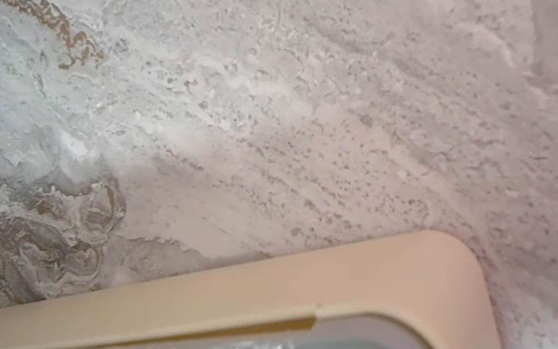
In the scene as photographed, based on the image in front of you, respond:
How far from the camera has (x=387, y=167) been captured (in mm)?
133

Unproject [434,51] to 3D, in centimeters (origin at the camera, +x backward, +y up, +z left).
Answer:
(-12.2, 3.3, -4.5)

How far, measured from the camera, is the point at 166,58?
0.564 feet

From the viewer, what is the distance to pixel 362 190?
137 millimetres

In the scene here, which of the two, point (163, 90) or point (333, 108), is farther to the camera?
point (163, 90)

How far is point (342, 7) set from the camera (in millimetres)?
134

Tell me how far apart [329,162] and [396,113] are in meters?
0.026

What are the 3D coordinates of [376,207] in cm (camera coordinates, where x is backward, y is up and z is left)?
(-13.6, -0.9, -3.1)

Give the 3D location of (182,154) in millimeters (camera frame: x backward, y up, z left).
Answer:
(-173, 7, 35)

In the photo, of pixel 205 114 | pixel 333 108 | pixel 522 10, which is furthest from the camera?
pixel 205 114

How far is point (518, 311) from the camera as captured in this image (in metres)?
0.118

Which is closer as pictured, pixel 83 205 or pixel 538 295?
pixel 538 295

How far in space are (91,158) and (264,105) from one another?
0.089m

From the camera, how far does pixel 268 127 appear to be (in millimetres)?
152

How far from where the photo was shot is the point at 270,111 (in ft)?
0.498

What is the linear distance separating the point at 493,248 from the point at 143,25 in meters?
0.145

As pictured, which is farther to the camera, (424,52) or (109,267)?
(109,267)

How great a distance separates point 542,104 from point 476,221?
35mm

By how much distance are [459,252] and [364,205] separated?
0.108 feet

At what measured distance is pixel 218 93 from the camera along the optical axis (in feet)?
0.530

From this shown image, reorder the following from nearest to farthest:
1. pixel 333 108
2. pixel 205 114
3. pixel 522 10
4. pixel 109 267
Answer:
pixel 522 10 < pixel 333 108 < pixel 205 114 < pixel 109 267

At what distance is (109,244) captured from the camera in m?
0.198

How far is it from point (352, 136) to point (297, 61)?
0.030 meters
